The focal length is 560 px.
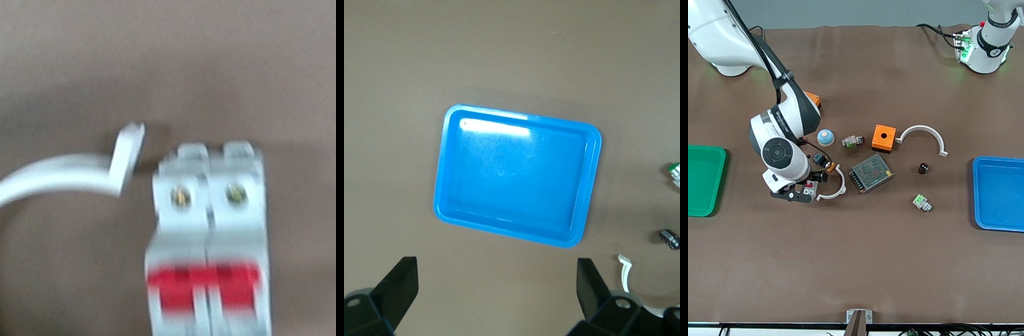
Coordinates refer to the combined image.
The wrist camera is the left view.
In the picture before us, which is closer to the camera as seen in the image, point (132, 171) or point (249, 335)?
point (249, 335)

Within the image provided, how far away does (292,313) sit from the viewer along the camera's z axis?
0.231 metres

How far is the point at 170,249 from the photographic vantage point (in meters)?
0.165

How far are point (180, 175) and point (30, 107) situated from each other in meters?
0.075

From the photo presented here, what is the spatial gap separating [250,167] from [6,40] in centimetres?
10.3

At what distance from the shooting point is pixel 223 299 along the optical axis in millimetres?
160

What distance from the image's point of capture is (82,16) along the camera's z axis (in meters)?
0.211

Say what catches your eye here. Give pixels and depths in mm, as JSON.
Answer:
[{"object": "circuit breaker", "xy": [213, 272], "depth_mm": 158}]

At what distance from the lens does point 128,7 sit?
0.680ft

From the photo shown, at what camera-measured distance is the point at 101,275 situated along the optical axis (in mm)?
238

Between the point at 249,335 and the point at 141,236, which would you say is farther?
the point at 141,236

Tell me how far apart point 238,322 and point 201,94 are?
0.089 meters

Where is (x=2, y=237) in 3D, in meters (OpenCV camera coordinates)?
(-0.066, 0.028, 0.240)

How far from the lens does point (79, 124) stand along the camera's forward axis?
22.2 centimetres

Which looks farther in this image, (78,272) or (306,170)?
(78,272)

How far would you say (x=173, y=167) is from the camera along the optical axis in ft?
0.629

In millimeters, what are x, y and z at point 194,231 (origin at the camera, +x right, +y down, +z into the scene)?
(9, 20, 173)

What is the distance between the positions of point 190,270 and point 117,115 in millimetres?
82
